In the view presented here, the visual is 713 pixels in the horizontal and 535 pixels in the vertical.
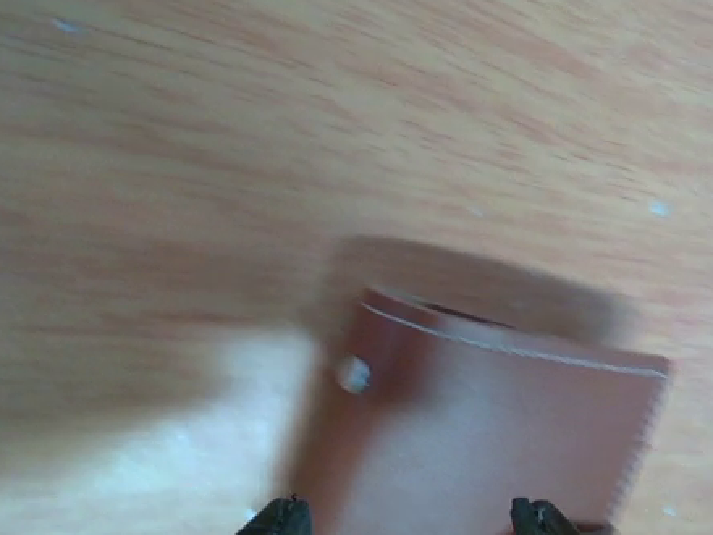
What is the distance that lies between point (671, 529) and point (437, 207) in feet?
0.459

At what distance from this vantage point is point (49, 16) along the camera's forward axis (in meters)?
0.092

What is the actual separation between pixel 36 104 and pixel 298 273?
0.047 metres

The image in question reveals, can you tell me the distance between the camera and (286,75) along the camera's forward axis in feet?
0.348

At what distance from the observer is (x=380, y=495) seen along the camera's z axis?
11.4cm

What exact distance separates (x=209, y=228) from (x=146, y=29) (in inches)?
1.21

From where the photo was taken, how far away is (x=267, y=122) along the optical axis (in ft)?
0.350

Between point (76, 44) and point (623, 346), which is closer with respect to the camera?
point (76, 44)

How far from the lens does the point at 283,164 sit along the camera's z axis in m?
0.110

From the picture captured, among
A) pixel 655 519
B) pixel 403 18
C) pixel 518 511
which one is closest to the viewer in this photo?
pixel 518 511

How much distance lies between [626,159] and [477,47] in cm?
4.6

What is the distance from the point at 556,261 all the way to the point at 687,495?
0.103 meters

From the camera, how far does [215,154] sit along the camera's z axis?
0.344 feet

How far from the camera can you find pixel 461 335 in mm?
111

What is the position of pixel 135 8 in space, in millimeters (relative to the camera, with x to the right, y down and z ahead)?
(-32, -37, 96)

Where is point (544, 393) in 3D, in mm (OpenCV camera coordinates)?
(37, 25, 120)

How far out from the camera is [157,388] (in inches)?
4.36

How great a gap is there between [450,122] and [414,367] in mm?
46

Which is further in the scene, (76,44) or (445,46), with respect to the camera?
(445,46)

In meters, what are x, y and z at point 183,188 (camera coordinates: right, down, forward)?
(-0.027, -0.012, 0.104)

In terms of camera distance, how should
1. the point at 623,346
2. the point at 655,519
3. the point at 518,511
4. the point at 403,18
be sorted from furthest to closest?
1. the point at 655,519
2. the point at 623,346
3. the point at 403,18
4. the point at 518,511

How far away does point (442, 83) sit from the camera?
0.117m
